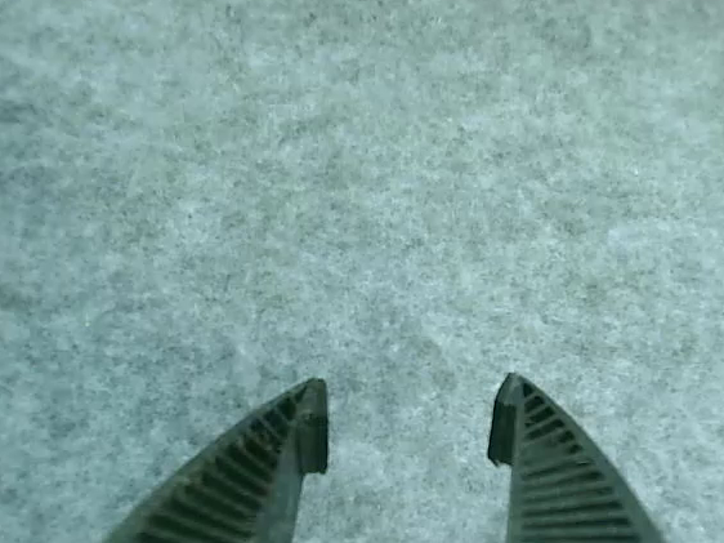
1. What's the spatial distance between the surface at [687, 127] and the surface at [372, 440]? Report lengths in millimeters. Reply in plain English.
Roughly 141 mm in a straight line.
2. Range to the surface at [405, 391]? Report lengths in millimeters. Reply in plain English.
Approximately 153 mm.
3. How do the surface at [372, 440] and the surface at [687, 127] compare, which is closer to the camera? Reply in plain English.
The surface at [372, 440] is nearer.
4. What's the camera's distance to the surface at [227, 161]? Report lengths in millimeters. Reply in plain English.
Depth: 167 mm.
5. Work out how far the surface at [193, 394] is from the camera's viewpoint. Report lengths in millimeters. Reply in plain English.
It's roughly 148 mm from the lens.
